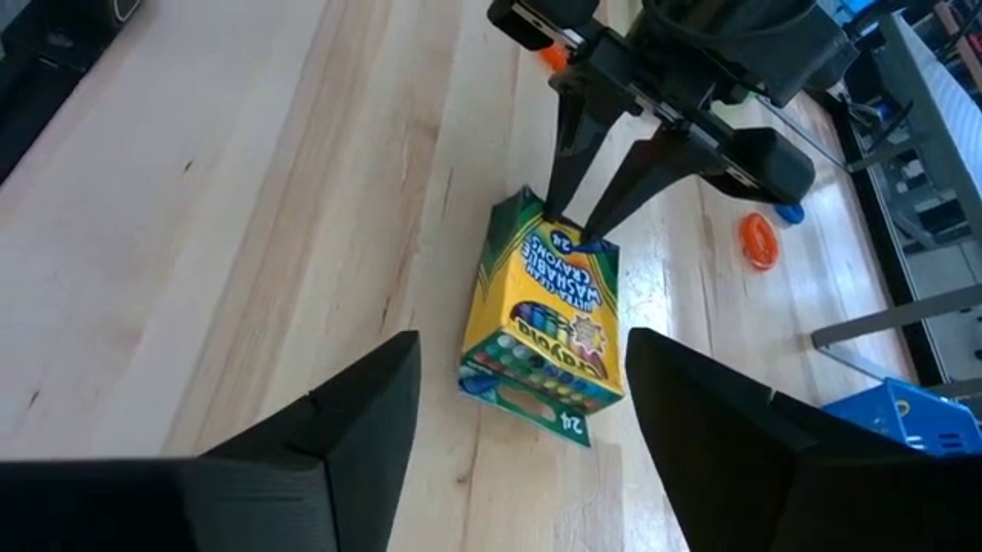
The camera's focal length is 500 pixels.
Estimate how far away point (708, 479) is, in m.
0.08
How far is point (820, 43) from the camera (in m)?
0.19
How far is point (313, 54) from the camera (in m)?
0.25
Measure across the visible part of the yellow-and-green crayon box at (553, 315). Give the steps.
Real size ≈ 7.6 cm
Opposite edges: (473, 299), (618, 329)
Apparent size = √((618 - 473)² + (329 - 299)²) = 148 px
